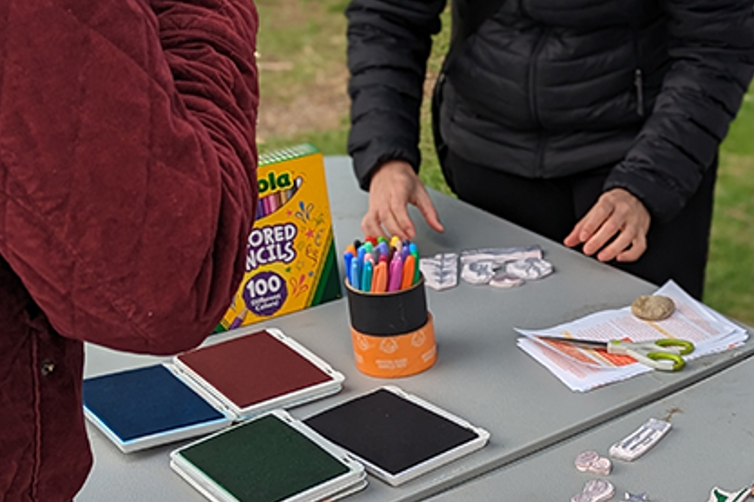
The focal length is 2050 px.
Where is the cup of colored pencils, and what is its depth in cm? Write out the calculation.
Position in the image: (388, 308)
Opposite edges: (374, 241), (401, 376)
Apparent size = √((401 − 374)² + (376 − 241)²) = 138 px
Real size ≈ 13.5 cm
Depth = focal length × real size ÷ apparent size = 2050 × 13.5 ÷ 138 = 200.5 cm
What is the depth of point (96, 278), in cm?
119.8
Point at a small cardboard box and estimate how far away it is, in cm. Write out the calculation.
Position in the image: (287, 240)
Opposite edges: (274, 316), (305, 145)
Apparent size = √((305 − 274)² + (316 − 145)²) = 174 px
Real size ≈ 18.3 cm
Depth = focal length × real size ÷ apparent size = 2050 × 18.3 ÷ 174 = 215.6 cm
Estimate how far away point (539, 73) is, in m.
2.366
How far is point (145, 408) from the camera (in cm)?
194.4
